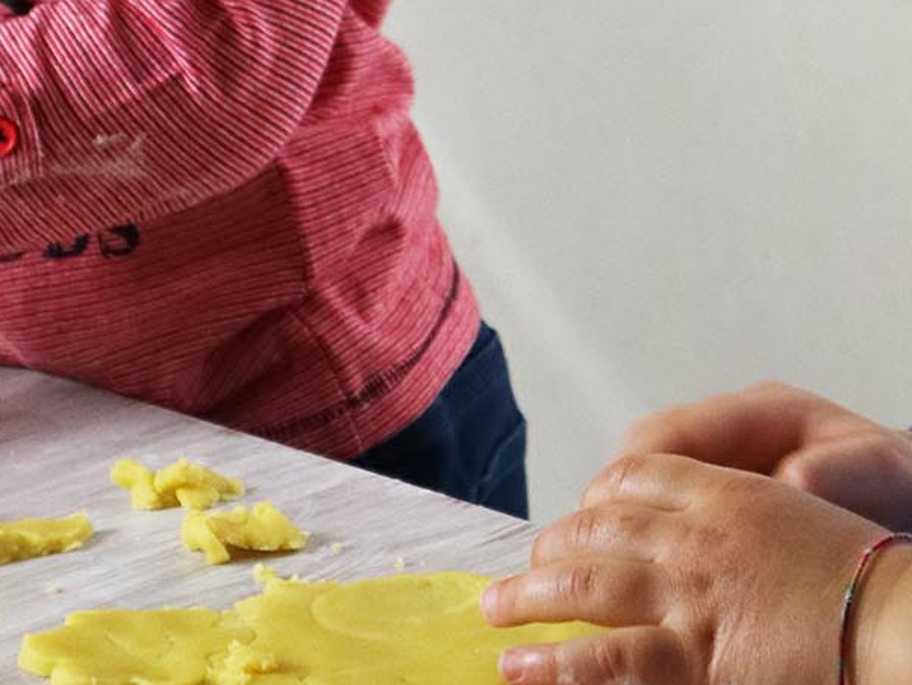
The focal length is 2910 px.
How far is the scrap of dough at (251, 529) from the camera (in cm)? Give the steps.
Endpoints: (181, 541), (302, 529)
Real size ≈ 3.9 cm
Size in the image = √((302 − 181)² + (541 − 529)²) = 122 px
Depth = focal length × real size / size in the image = 2910 × 3.9 / 122 = 93.0 cm
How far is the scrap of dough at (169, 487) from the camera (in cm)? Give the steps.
Endpoints: (114, 483), (243, 485)
Real size ≈ 4.4 cm
Size in the image = √((243 − 114)² + (485 − 483)²) = 129 px
Depth = focal length × real size / size in the image = 2910 × 4.4 / 129 = 99.3 cm
